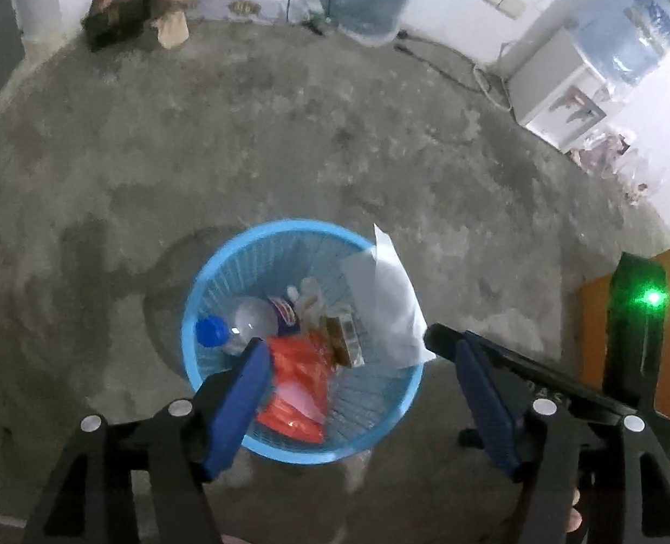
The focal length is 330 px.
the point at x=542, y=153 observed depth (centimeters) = 93.3
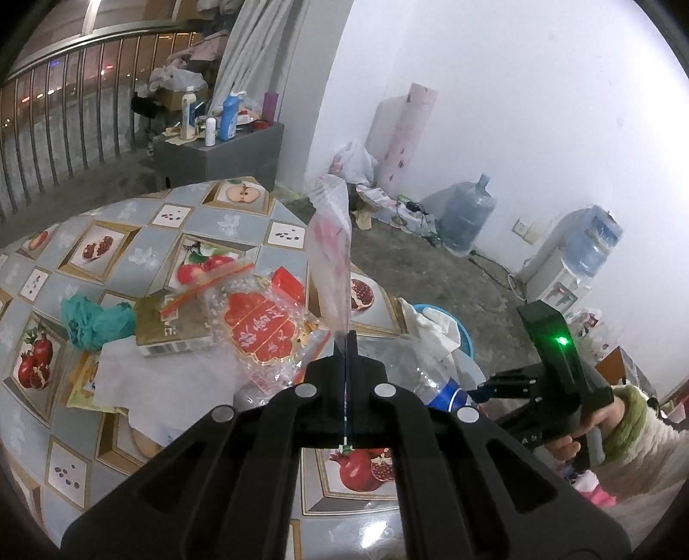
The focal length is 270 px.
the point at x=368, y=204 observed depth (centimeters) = 138.8
